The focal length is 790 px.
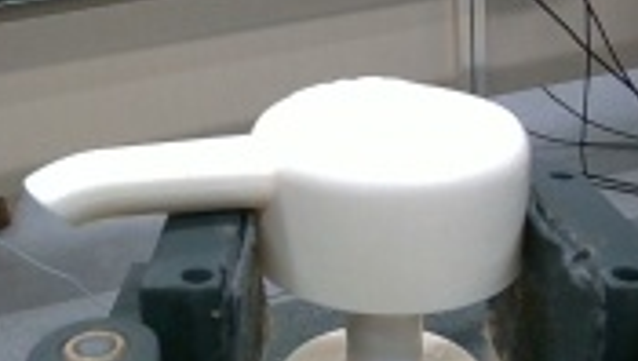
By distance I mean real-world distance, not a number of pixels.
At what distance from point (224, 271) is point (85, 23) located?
4.582ft

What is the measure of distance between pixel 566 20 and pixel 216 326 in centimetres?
161.7

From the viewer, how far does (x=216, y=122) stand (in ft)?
5.040

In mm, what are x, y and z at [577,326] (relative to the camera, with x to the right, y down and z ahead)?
(26, 15, 81)

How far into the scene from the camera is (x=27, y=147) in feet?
4.741

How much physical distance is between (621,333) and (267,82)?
58.07 inches

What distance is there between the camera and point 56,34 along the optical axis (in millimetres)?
1379

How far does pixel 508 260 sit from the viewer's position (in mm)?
93

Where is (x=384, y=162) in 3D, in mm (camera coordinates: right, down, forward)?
(7, -2, 85)

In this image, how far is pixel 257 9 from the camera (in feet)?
4.795

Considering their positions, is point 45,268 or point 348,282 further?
point 45,268

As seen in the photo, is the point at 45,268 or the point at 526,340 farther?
the point at 45,268

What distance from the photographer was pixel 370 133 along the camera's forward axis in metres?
0.090

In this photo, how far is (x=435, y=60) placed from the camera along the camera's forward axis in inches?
63.28

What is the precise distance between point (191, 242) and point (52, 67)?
1409mm

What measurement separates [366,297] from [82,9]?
1.389 m

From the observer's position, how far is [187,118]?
59.68 inches

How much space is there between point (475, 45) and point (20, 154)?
903mm

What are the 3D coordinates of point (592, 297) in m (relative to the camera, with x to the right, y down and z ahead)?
(0.027, 0.011, 0.078)

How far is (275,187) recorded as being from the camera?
0.090 metres
